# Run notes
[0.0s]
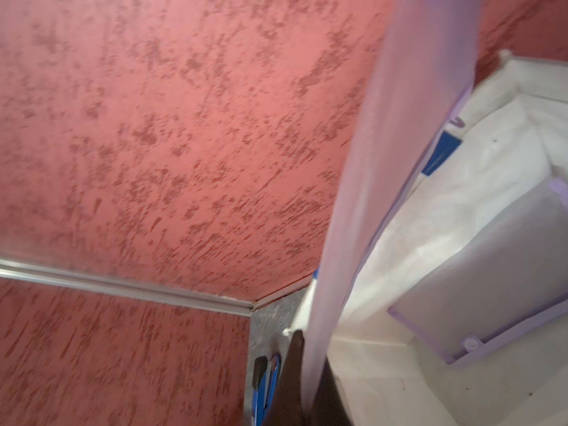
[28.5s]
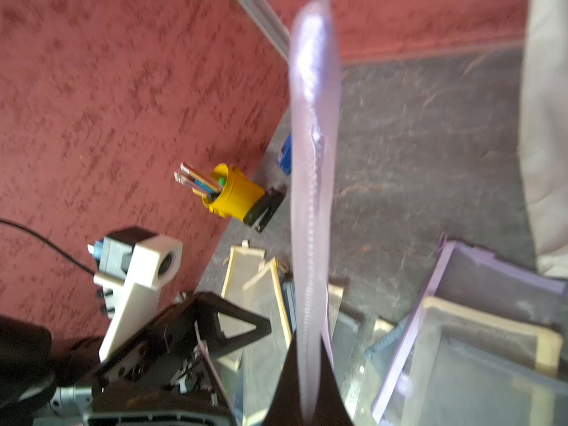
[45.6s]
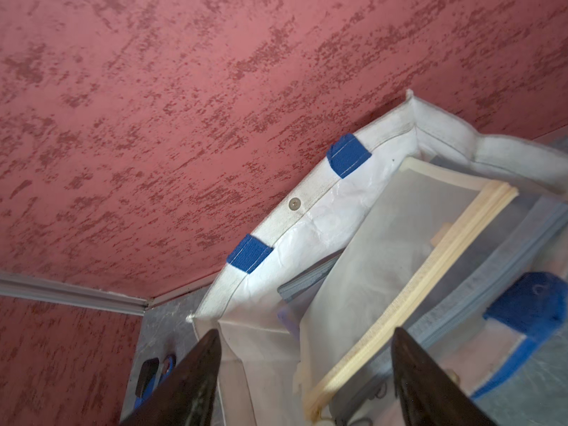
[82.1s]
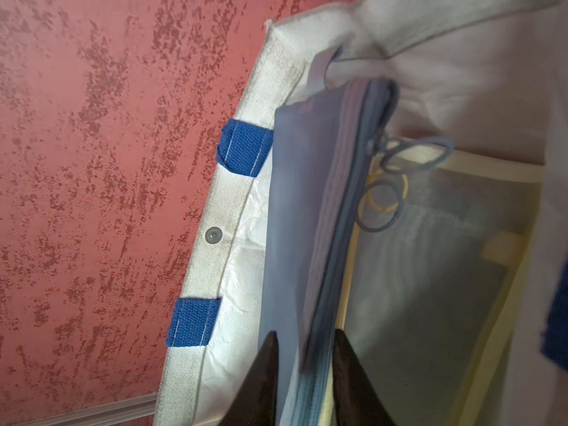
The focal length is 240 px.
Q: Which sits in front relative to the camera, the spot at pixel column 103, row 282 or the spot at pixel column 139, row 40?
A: the spot at pixel column 139, row 40
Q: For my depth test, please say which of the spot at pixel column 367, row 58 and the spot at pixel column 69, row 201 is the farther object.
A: The spot at pixel column 69, row 201 is further away.
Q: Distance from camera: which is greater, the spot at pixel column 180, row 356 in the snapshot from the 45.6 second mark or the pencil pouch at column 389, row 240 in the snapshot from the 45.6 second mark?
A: The spot at pixel column 180, row 356 in the snapshot from the 45.6 second mark is more distant.
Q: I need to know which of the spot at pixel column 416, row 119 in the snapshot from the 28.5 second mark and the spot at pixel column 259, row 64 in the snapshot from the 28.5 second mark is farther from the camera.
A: The spot at pixel column 259, row 64 in the snapshot from the 28.5 second mark, I'd say.
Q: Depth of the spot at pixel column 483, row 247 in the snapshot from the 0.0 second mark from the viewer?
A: That's 26.9 cm.
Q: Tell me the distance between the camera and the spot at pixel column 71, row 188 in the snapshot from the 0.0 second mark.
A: Roughly 37.5 cm from the viewpoint.
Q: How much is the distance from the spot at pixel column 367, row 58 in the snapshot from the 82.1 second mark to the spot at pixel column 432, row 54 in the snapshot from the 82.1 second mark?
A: My estimate is 3.1 cm.
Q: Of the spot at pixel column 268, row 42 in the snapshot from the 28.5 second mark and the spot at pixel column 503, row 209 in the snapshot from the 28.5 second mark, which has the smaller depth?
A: The spot at pixel column 503, row 209 in the snapshot from the 28.5 second mark, by the look of it.
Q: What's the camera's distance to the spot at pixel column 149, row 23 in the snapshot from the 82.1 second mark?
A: It's about 17.6 cm away.
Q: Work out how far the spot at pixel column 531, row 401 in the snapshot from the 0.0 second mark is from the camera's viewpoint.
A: Roughly 24.2 cm from the viewpoint.
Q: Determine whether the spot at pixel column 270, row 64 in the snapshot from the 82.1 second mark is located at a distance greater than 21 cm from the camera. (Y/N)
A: N
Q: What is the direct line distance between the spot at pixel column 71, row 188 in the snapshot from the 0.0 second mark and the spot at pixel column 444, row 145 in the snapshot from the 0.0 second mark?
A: ~48.8 cm
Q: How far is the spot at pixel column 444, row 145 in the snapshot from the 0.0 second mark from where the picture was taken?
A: I'd estimate 20.2 cm.
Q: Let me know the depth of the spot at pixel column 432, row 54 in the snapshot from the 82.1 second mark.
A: I'd say 10.2 cm.
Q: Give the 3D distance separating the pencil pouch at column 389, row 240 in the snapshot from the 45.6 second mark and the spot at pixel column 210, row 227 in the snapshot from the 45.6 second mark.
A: The distance is about 35.6 cm.
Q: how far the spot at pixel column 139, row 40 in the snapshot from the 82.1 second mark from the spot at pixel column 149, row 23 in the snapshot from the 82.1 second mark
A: Roughly 1.4 cm.
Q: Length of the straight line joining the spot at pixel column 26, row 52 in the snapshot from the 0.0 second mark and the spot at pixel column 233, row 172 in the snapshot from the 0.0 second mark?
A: Close to 21.1 cm.
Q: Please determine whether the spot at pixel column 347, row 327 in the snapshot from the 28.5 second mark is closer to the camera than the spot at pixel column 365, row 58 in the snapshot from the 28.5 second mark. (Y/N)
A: Y
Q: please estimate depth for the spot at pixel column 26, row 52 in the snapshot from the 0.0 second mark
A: Looks like 22.4 cm.
